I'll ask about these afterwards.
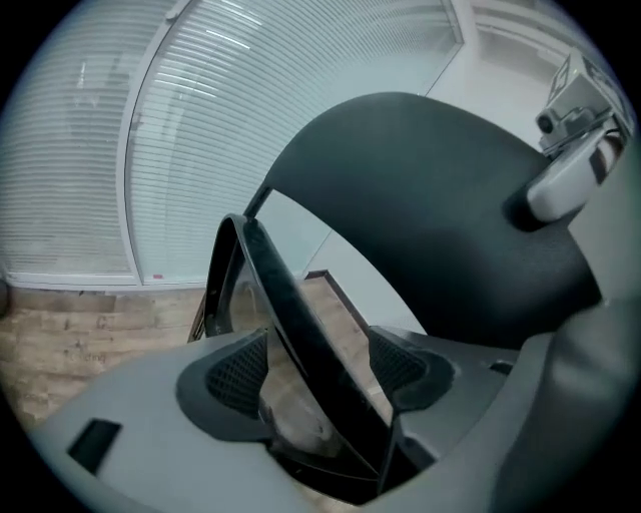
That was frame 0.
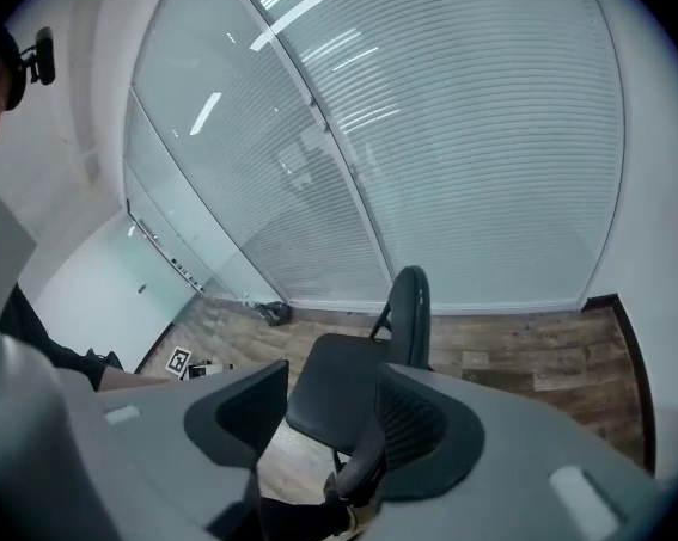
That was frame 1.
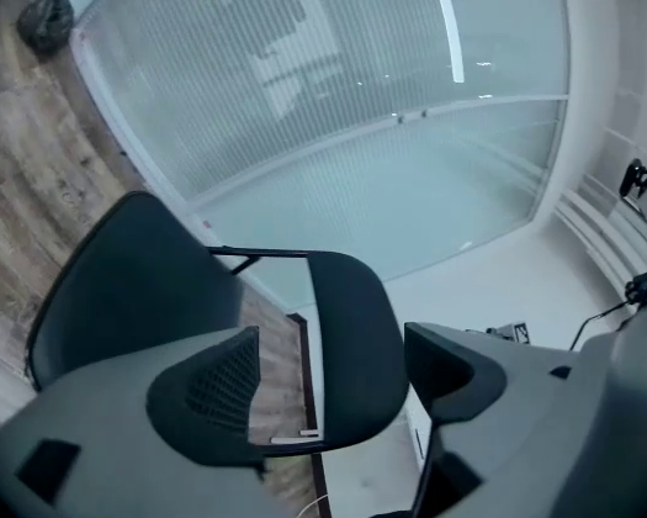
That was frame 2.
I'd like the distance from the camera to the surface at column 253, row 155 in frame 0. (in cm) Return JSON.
{"answer_cm": 48.4}

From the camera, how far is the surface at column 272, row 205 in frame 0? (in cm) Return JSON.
{"answer_cm": 68.8}

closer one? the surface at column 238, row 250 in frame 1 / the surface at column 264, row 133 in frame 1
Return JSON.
{"answer": "surface at column 264, row 133 in frame 1"}

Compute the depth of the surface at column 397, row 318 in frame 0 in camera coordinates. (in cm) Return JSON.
{"answer_cm": 100.9}

